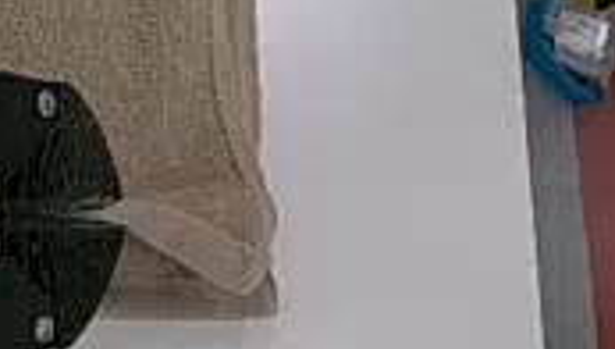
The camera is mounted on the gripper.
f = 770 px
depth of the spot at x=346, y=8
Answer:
33.5 centimetres
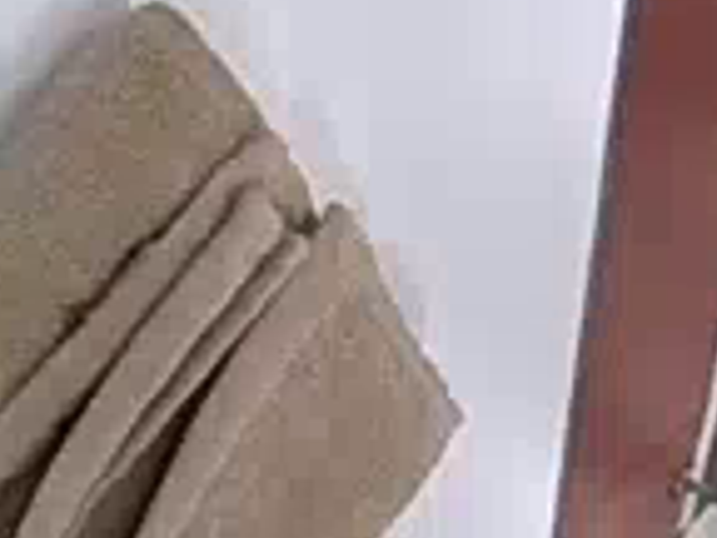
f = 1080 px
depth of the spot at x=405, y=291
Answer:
44.2 centimetres
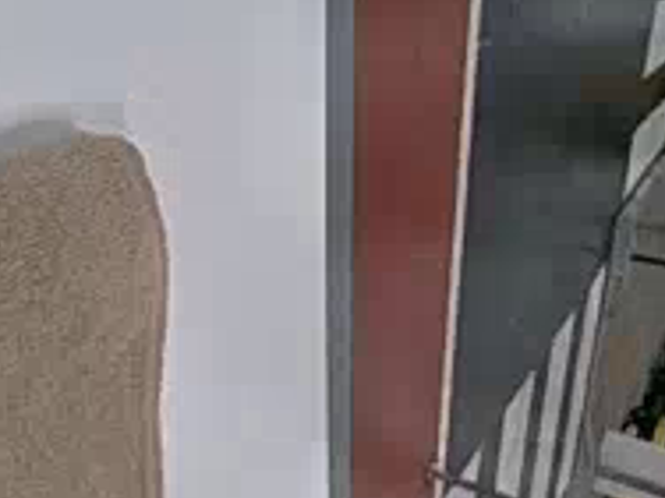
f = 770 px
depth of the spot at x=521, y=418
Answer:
478.1 centimetres
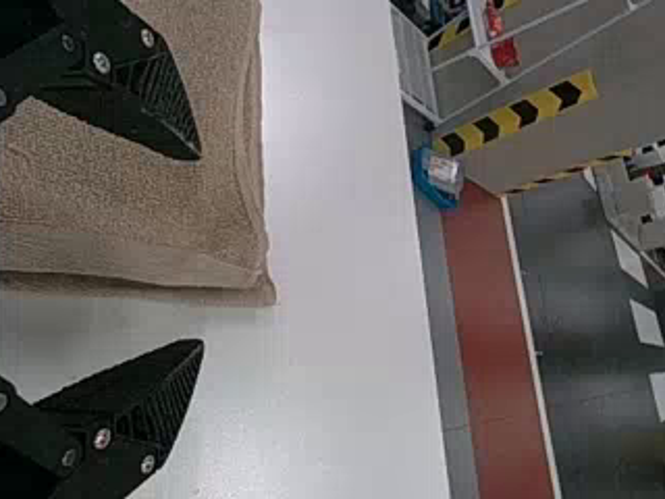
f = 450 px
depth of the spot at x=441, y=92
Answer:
231.9 centimetres
